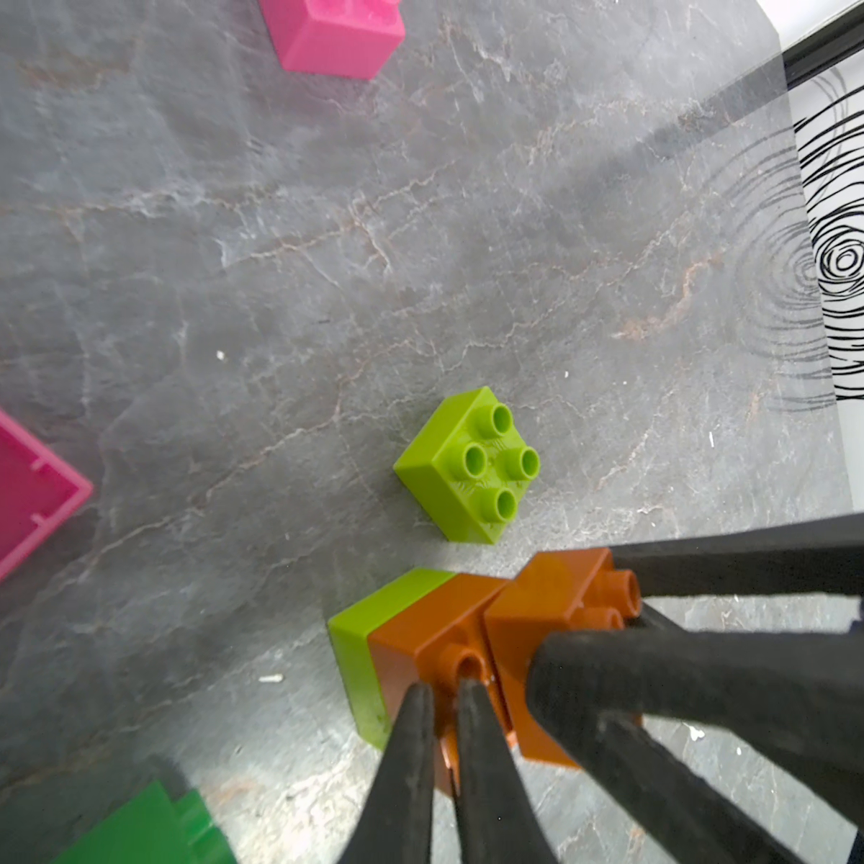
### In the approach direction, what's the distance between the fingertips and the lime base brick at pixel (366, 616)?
Roughly 2.5 cm ahead of the tips.

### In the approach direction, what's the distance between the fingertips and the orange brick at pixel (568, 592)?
Roughly 1.3 cm ahead of the tips.

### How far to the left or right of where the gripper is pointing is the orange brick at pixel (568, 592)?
Roughly 2.6 cm right.

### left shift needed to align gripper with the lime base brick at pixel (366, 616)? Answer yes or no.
yes

